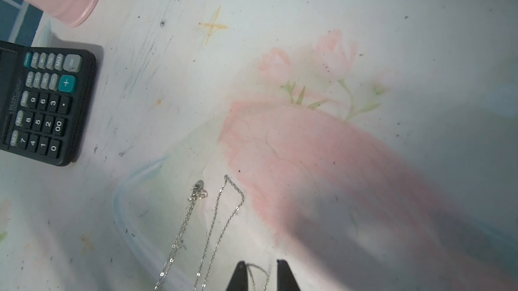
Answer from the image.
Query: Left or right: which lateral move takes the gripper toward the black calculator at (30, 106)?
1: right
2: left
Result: 2: left
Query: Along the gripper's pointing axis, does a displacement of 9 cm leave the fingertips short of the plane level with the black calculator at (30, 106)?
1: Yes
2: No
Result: 1: Yes
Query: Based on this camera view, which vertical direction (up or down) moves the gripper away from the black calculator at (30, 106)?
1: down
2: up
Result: 1: down
